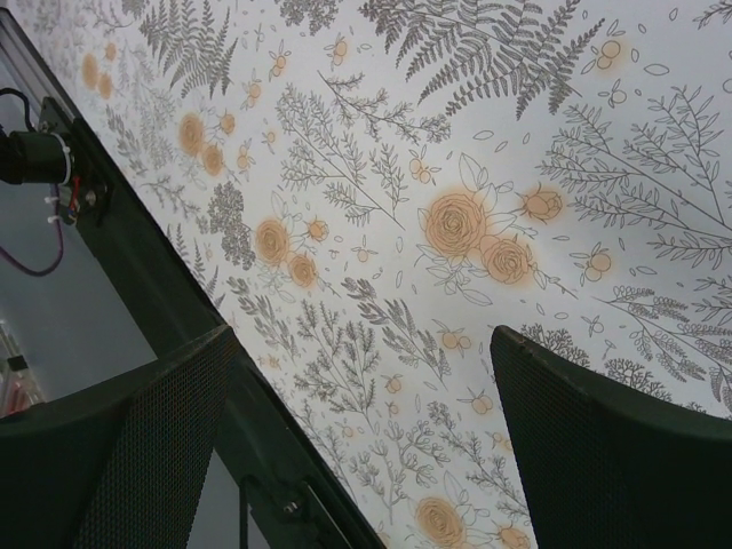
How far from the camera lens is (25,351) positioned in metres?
0.815

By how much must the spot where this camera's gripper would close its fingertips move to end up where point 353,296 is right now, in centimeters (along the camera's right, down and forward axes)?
(-0.8, -0.6, 19.9)

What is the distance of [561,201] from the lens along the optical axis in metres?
0.252

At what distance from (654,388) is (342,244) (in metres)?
0.221

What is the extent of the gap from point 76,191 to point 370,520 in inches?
20.84

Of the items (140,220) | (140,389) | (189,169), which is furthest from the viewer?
(140,220)

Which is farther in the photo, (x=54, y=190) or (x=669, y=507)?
(x=54, y=190)

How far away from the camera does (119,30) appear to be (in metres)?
0.483

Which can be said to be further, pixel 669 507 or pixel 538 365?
pixel 538 365

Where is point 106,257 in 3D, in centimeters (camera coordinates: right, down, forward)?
(-33.4, -2.8, 57.3)

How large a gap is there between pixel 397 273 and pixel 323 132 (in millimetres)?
123

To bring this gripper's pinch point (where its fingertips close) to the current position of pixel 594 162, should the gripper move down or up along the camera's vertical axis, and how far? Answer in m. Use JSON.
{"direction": "up", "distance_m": 0.082}

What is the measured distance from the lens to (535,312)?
269mm

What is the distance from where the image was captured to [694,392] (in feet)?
0.746

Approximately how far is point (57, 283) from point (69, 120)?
251 millimetres

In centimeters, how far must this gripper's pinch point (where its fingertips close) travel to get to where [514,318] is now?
15.8

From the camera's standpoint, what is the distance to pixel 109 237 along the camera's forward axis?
1.848 feet

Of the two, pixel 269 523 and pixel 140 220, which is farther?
pixel 140 220

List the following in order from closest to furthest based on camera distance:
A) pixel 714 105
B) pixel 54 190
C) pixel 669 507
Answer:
pixel 669 507 < pixel 714 105 < pixel 54 190

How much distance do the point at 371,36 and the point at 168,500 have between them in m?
0.302

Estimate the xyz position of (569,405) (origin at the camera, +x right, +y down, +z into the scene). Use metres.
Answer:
(0.042, 0.026, 0.092)

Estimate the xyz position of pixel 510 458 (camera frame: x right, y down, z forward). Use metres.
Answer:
(0.094, 0.117, 0.292)

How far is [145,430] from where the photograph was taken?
0.293 feet

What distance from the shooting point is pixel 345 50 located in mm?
319

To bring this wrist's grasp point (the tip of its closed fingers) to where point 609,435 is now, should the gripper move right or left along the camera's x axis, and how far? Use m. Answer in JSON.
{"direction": "right", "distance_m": 0.043}

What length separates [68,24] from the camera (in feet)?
1.792

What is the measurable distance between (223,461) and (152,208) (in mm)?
288
